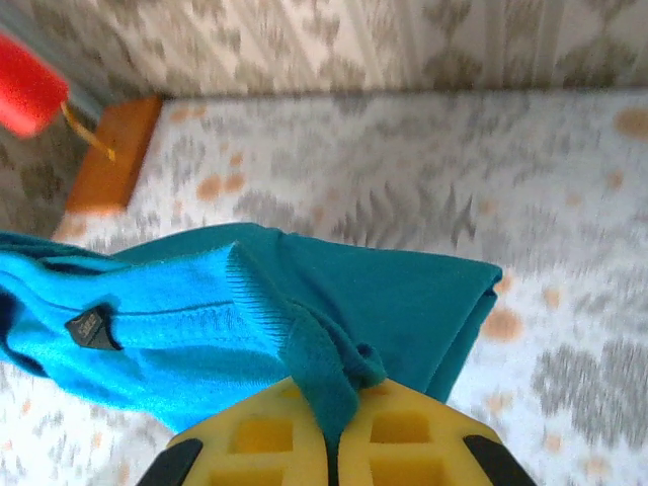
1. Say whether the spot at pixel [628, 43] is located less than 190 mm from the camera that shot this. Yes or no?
No.
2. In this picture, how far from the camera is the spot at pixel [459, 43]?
Approx. 42.3 cm.
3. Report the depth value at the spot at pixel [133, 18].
Approx. 53.7 cm.
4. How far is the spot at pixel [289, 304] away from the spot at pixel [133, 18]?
Approx. 61.6 cm.
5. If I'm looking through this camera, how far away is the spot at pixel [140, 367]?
Approx. 12.2 cm.
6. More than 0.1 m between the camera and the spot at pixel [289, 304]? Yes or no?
No.
